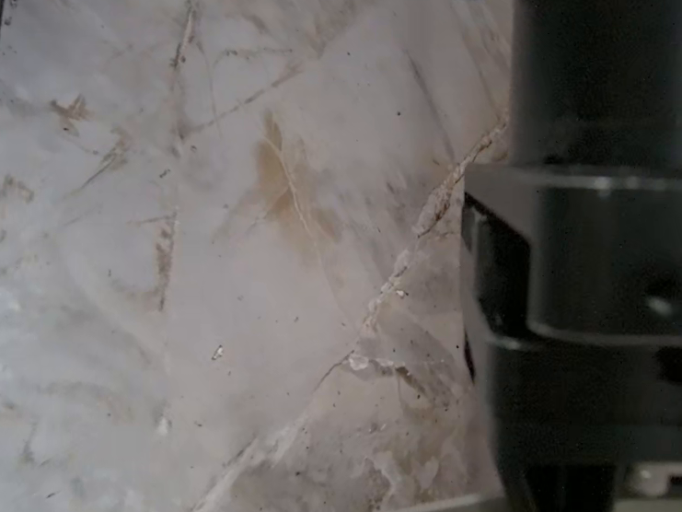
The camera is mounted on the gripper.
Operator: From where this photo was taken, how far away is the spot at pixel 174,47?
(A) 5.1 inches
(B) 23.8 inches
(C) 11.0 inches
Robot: (C)
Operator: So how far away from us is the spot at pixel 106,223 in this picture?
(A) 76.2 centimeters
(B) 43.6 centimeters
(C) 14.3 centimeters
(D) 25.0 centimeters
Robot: (D)
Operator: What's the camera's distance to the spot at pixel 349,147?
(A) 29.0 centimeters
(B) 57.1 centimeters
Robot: (A)
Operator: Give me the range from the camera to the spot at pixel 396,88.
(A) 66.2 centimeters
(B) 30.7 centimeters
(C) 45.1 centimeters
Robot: (B)
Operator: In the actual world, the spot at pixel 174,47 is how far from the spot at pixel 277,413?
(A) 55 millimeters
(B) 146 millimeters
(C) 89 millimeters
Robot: (B)
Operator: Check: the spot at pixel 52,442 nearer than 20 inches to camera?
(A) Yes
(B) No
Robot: (A)
